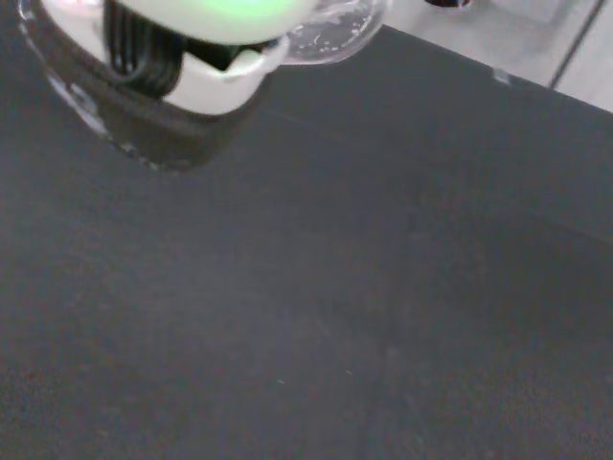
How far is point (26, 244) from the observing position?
1.070ft

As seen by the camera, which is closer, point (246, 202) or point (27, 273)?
point (27, 273)

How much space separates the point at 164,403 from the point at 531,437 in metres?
0.196

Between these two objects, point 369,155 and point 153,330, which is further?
point 369,155

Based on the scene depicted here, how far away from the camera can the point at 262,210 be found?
0.406 m

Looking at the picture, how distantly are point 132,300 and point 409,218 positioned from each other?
0.222m

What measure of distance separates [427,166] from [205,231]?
0.230m

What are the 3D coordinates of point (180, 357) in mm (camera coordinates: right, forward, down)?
(-65, 298, 65)

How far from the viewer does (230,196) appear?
408 millimetres

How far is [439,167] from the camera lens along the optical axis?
0.522m

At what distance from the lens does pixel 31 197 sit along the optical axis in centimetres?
35.4

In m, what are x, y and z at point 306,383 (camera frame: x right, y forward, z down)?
(-0.002, 0.308, 0.080)

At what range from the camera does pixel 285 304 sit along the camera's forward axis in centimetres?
34.6

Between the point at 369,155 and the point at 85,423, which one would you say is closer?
the point at 85,423

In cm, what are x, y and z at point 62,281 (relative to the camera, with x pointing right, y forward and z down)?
(-13.1, 31.5, 2.7)

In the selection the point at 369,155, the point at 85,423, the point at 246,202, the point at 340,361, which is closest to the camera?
the point at 85,423

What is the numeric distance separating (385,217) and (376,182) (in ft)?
0.145

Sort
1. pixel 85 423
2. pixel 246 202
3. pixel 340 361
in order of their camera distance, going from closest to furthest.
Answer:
pixel 85 423 → pixel 340 361 → pixel 246 202

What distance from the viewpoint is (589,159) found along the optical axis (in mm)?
618

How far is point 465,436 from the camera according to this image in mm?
309

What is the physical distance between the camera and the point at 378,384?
320 millimetres

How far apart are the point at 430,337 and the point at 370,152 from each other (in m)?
0.201

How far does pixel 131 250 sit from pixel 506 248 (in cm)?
27.9
